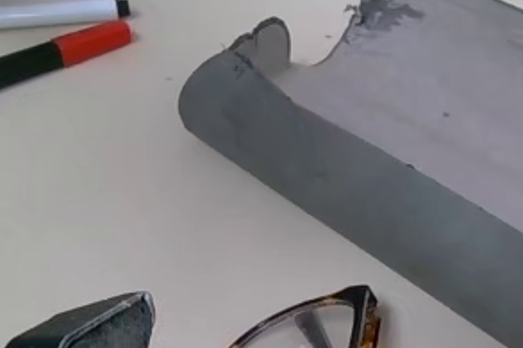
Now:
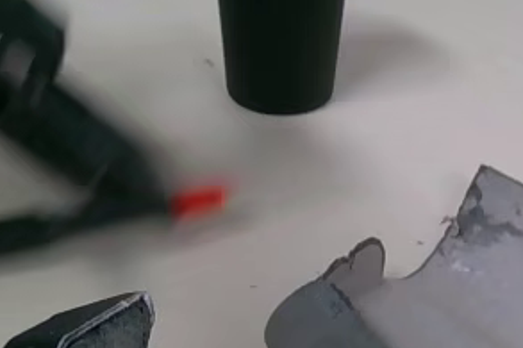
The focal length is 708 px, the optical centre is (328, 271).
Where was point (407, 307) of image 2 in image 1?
[314, 88]
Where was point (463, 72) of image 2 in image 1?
out of view
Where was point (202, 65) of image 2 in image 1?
out of view
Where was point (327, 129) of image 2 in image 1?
out of view
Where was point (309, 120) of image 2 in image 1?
out of view
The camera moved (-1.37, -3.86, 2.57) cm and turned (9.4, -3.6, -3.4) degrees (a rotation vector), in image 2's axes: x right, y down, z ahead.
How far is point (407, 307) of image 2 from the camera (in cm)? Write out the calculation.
Match in image 1: (314, 88)
Lens distortion: small
With the camera's turn undone = (314, 88) rotated by (-9.4, 3.6, 3.4) degrees = (366, 209)
Disparity in y = 209 - 307 = -98 px
Pixels from centre = 209 - 271 = -62 px
Depth = (focal length * move down - pixels from centre * move ahead) / disparity = (708 * (-3.86) - (-62) * 2.57) / (-98) = (-2732.88 - (-159.34)) / (-98) = -2573.54 / (-98) = 26.3 cm
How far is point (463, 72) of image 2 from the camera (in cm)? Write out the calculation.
Match in image 1: out of view, so can't triangulate
Depth by eye: about 42.8 cm
